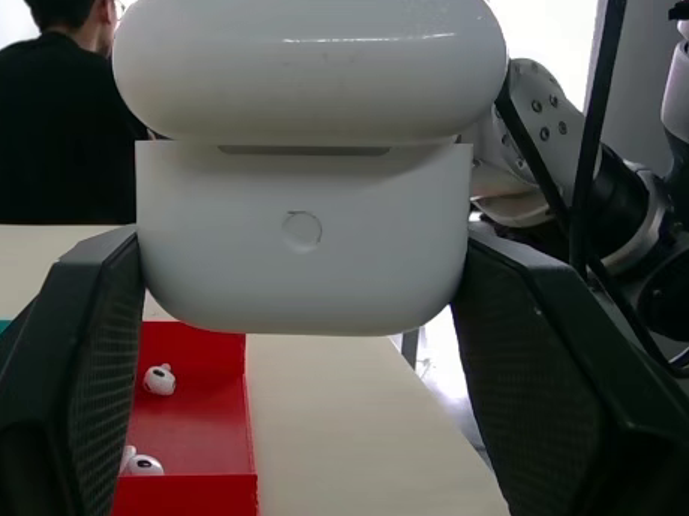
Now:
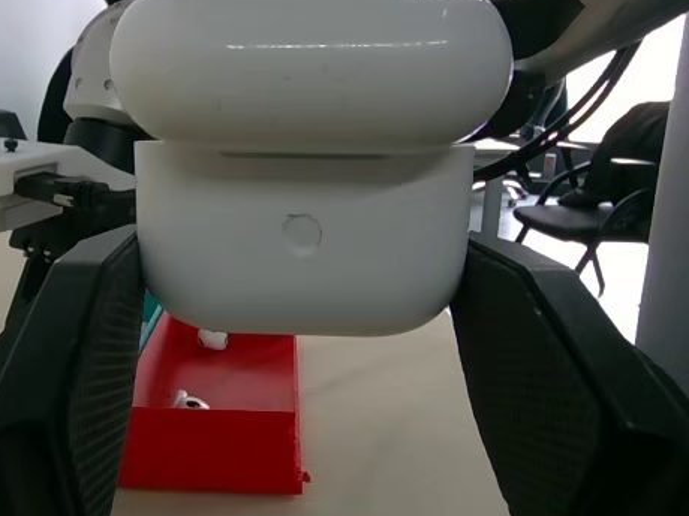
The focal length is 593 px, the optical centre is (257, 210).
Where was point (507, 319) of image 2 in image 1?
on the gripper
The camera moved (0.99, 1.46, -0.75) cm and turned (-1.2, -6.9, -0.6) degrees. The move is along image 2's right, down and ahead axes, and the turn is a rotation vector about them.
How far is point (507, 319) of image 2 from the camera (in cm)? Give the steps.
Same point in image 1: it moves with the camera, so can't triangulate
Depth ≈ 7.7 cm
